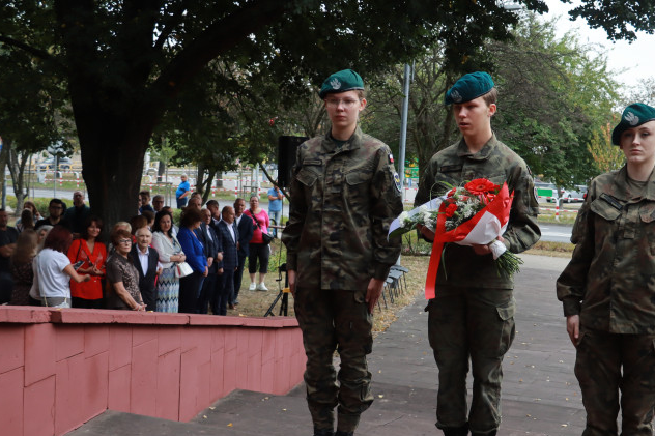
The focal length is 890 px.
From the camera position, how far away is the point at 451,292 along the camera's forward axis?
4.34 m

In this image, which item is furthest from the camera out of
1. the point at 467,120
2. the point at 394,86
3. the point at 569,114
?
the point at 569,114

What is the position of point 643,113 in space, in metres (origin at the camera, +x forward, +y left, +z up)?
(3.90, -1.41, 0.47)

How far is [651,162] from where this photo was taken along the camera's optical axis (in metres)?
3.92

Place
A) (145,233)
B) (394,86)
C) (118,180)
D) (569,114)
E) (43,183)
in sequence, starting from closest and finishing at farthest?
(145,233), (118,180), (394,86), (569,114), (43,183)

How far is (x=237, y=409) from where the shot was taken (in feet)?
22.4

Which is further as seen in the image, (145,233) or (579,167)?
(579,167)

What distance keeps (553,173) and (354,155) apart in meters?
32.5

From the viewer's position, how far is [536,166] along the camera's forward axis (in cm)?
3423

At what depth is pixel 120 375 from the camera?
5.59 m

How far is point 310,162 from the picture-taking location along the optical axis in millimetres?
4640

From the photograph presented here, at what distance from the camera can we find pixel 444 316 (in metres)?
4.38

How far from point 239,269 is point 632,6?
24.6 ft

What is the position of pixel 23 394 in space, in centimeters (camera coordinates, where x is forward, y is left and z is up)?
(453, 150, -87)

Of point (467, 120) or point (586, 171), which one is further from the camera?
point (586, 171)

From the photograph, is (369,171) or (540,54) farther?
(540,54)

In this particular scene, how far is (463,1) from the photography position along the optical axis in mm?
11118

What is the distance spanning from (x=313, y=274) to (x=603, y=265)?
1.46 meters

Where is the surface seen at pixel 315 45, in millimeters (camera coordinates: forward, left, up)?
(12594, 156, 2405)

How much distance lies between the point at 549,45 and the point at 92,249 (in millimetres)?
25321

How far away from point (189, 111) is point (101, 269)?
147 inches

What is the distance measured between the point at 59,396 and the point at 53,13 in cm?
907

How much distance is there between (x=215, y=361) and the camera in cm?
733
